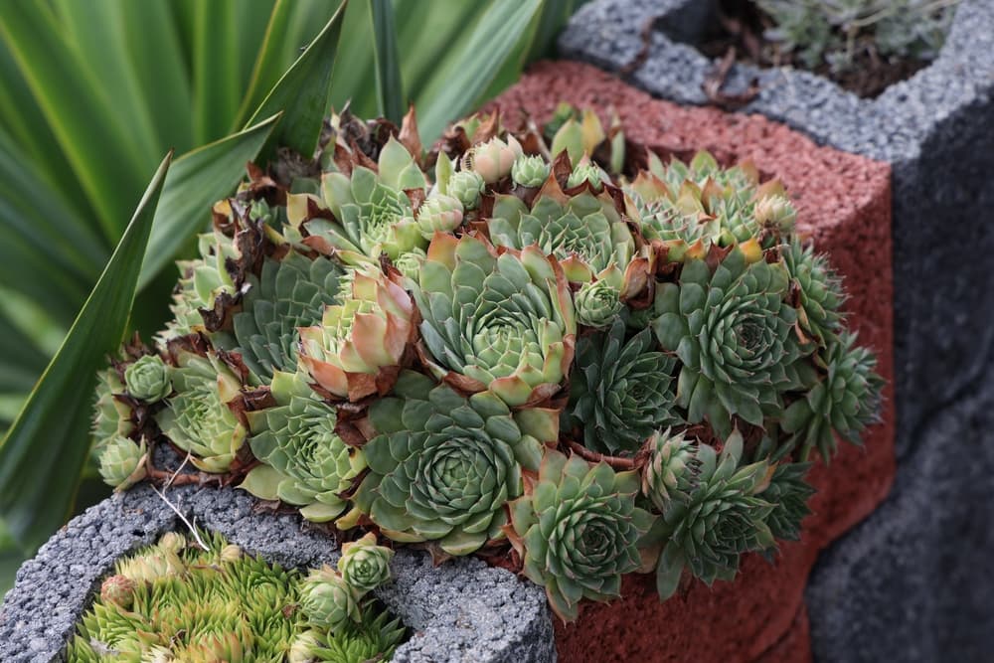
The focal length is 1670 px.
The succulent rosette at x=447, y=462 is roughly 74 mm across.
Measured along its longest side, the succulent growing on rock at x=492, y=369 is about 315 mm.
The distance separating the succulent rosette at x=447, y=462 and the long green striped leaf at x=200, y=191 is roughly 204 mm.
Comparing how far the succulent rosette at x=447, y=462 and the long green striped leaf at x=200, y=191 are from the camera, the farther is the long green striped leaf.
